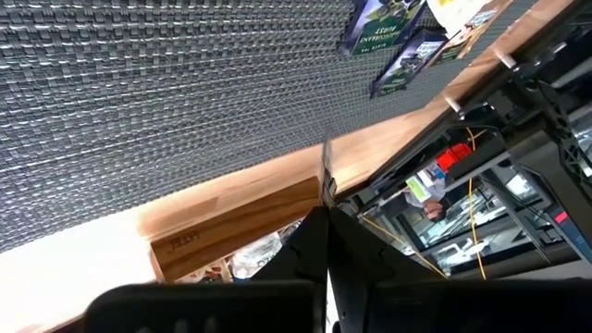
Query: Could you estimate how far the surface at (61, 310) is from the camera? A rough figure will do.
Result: 0.36 m.
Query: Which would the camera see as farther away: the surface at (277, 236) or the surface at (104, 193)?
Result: The surface at (277, 236).
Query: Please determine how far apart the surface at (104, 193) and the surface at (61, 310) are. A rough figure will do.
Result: 0.28 m.
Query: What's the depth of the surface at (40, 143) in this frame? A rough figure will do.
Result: 0.13 m.
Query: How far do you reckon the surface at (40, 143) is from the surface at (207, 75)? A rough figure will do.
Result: 0.08 m.
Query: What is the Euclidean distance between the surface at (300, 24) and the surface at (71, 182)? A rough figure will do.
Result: 0.15 m.
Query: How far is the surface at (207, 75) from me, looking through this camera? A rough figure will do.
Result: 0.15 m.
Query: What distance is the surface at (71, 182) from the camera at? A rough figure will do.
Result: 0.17 m.
